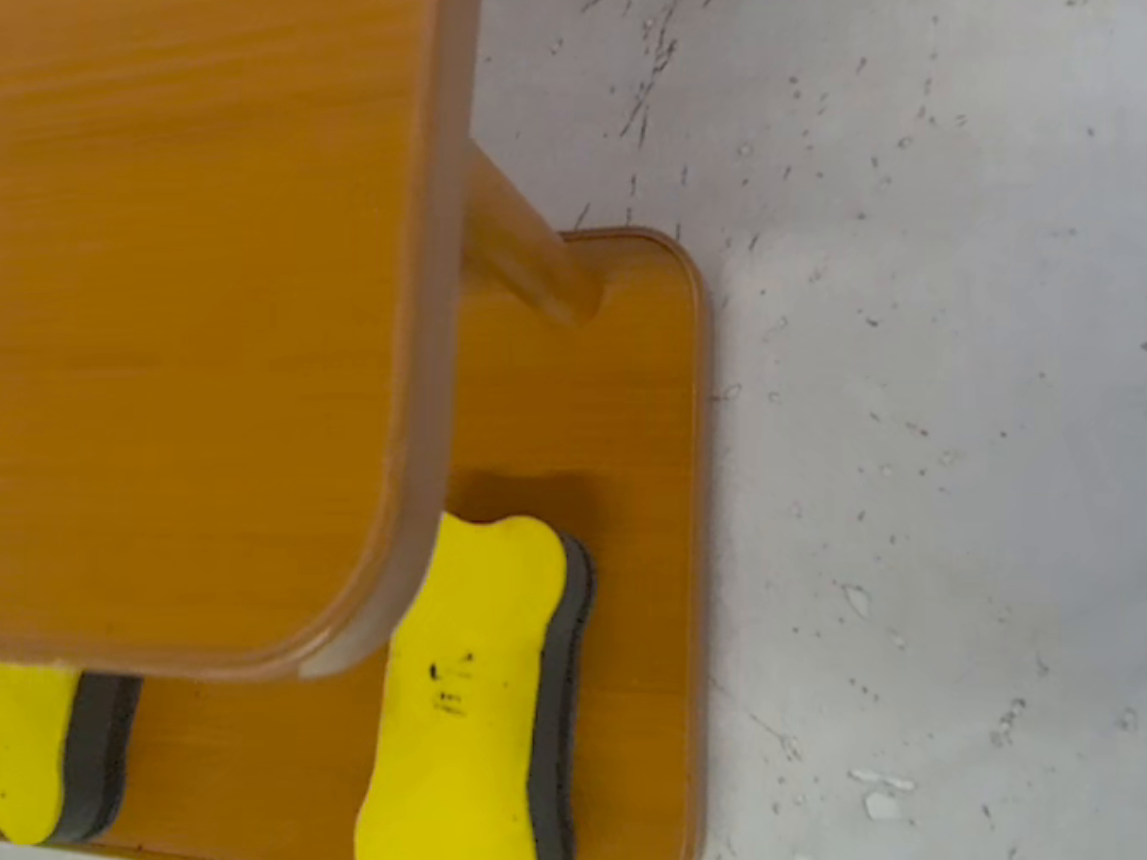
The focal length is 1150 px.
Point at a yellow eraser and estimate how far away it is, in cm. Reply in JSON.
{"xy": [465, 821], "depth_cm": 21.7}
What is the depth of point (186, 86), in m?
0.136
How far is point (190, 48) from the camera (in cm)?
13.8
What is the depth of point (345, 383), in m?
0.117
